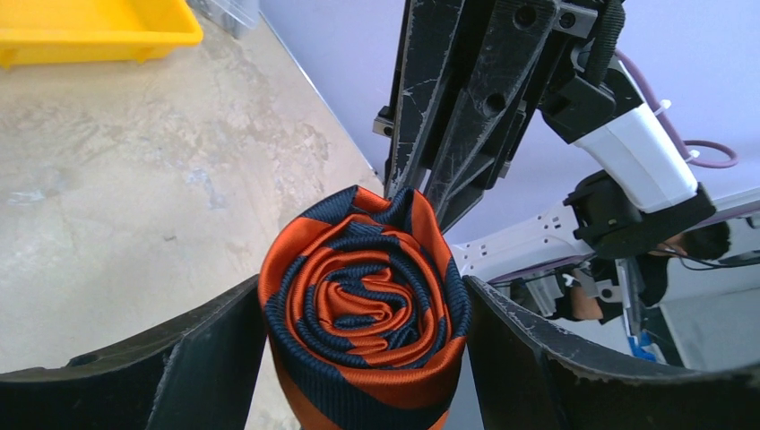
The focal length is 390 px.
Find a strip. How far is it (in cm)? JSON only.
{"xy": [362, 295], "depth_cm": 11.7}
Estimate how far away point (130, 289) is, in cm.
35.4
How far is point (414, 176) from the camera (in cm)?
16.6
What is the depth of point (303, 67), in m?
0.769
